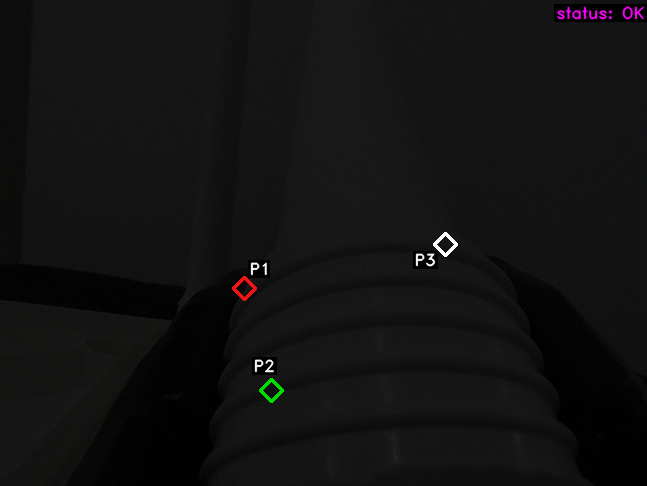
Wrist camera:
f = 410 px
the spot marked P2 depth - 5.6 cm.
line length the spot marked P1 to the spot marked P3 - 3.8 cm.
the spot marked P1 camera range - 7.8 cm.
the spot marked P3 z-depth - 6.3 cm.
